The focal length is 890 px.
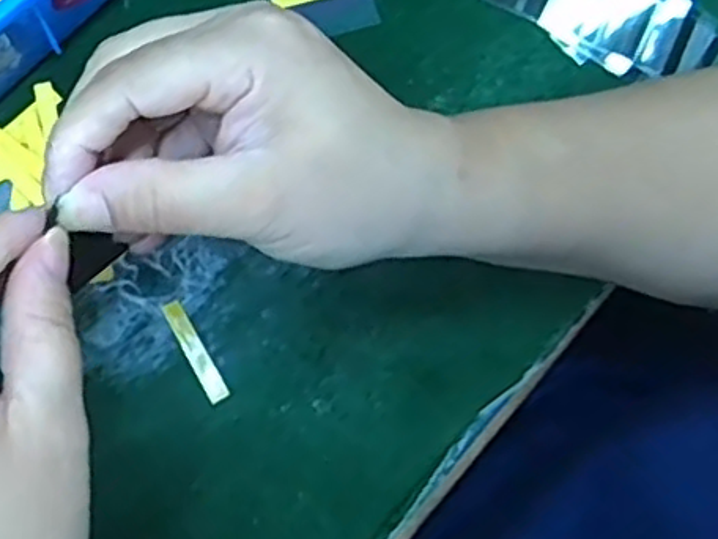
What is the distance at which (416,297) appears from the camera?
0.347 m

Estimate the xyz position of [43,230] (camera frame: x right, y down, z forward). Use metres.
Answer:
(-0.085, -0.010, 0.229)

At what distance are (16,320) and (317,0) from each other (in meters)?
0.208

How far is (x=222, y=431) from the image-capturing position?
1.086 ft

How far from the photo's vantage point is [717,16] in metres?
0.384

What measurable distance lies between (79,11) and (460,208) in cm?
18.0

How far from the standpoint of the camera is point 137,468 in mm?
322

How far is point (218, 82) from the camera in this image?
0.223 m

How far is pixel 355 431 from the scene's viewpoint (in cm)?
33.7

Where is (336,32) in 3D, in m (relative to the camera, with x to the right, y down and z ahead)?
(-0.010, -0.099, 0.363)

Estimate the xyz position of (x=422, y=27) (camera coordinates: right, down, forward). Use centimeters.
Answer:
(2.6, -10.2, 37.2)

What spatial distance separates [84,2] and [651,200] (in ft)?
0.708

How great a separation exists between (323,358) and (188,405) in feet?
0.173

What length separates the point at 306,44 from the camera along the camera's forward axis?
230 mm

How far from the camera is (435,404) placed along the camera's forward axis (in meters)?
0.341

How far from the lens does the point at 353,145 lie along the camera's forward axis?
231 mm
